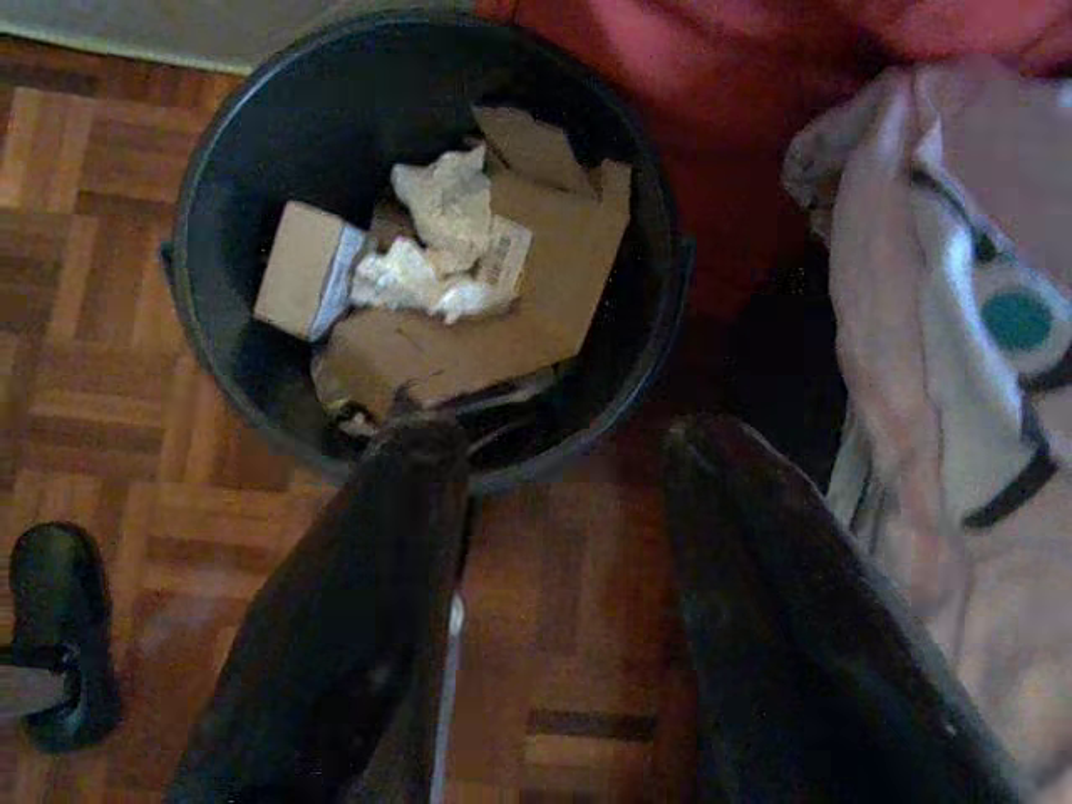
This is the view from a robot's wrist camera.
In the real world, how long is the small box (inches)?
About 3 inches.
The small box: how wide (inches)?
Best guess: 2 inches.
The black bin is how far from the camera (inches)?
The depth is 15 inches.
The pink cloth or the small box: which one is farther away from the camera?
It's the small box.
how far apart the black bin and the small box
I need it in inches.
Best guess: 3 inches.
